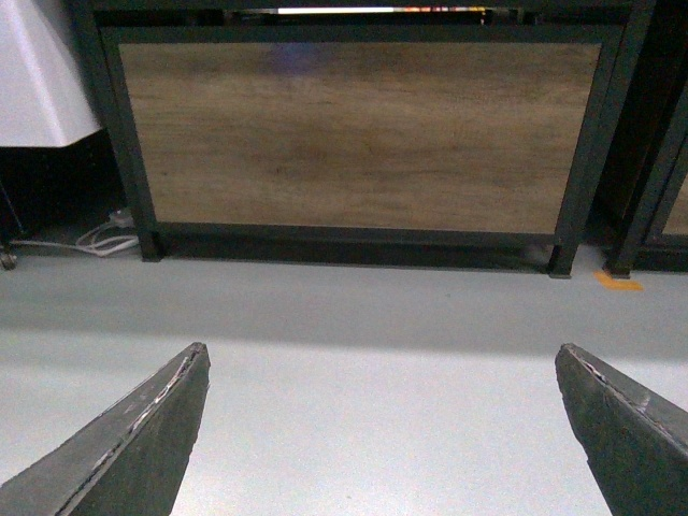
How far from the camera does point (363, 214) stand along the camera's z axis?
105.0 centimetres

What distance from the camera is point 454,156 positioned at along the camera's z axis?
3.130 ft

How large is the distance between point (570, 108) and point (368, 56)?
1.419ft

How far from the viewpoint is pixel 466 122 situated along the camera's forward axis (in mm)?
913

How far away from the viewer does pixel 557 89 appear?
34.09 inches

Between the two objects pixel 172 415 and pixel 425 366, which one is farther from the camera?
pixel 425 366

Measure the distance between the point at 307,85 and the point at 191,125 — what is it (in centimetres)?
28.5

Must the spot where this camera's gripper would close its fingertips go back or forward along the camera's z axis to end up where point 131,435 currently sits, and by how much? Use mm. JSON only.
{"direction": "back", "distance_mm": 30}

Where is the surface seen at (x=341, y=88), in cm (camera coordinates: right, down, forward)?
(-0.7, -36.7, 89.8)

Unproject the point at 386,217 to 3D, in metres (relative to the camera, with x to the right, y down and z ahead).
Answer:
(0.102, -0.112, 1.050)

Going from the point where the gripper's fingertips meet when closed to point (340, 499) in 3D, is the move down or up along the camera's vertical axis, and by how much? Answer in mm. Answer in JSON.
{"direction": "down", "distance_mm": 312}

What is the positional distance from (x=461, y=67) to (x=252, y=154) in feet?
1.611

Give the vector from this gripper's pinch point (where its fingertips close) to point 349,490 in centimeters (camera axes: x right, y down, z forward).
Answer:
(0.0, 30.4, 51.1)

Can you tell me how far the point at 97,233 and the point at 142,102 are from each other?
21.39 inches

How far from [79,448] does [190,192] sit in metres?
1.070

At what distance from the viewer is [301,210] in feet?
3.476

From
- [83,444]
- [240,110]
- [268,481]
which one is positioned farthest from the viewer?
[240,110]

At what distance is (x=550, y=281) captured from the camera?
1.084 metres

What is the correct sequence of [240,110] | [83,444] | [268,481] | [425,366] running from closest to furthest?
[83,444]
[268,481]
[425,366]
[240,110]

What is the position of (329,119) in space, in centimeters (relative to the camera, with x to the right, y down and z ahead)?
(-3.3, -31.4, 93.5)

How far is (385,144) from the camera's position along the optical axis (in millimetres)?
954

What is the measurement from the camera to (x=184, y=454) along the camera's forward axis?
88 mm

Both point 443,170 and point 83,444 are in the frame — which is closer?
point 83,444

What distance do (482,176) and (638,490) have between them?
96.5 centimetres

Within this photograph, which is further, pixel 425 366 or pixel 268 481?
pixel 425 366

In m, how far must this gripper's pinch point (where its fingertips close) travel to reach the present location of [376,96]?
0.885

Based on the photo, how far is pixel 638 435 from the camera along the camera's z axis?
0.076m
